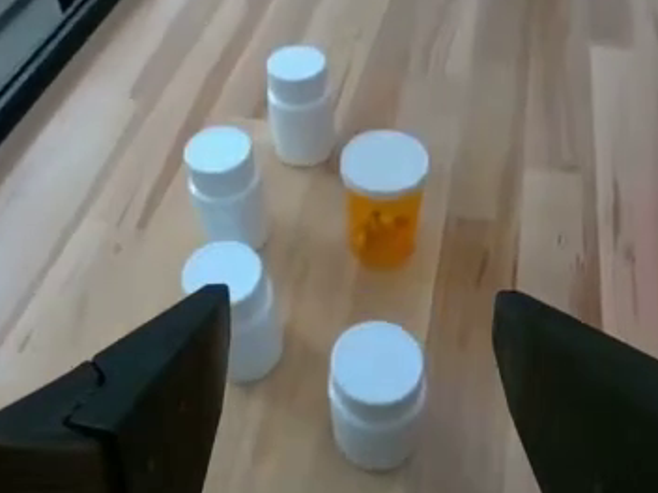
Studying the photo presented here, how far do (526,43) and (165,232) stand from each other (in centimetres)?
31.1

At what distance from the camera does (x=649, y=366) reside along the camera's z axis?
7.8 centimetres

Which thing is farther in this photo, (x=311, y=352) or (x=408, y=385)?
(x=311, y=352)

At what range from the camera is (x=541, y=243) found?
0.351 metres

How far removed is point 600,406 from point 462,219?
295mm

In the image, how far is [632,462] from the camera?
2.78 inches

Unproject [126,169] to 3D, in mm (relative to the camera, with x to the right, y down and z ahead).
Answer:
(-138, -53, 407)

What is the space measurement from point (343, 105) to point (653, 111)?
21.4 cm

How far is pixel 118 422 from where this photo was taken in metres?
0.061

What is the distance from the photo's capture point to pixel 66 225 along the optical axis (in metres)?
0.378

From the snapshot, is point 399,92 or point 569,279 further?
point 399,92

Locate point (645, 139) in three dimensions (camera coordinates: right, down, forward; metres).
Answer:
(0.208, -0.071, 0.398)

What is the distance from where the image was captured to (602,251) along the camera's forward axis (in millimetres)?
345

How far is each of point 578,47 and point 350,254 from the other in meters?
0.263

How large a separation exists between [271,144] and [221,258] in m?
0.164

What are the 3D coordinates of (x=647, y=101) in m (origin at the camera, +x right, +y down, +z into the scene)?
(0.222, -0.101, 0.419)

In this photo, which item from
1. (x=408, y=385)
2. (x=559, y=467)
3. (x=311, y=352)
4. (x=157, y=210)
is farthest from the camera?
(x=157, y=210)

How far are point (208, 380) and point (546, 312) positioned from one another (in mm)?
53

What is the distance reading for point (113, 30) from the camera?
20.22 inches

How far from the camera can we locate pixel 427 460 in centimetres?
28.0

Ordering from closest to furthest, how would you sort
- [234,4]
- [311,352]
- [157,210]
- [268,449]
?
[268,449] < [311,352] < [157,210] < [234,4]

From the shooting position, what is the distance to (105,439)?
0.191 ft
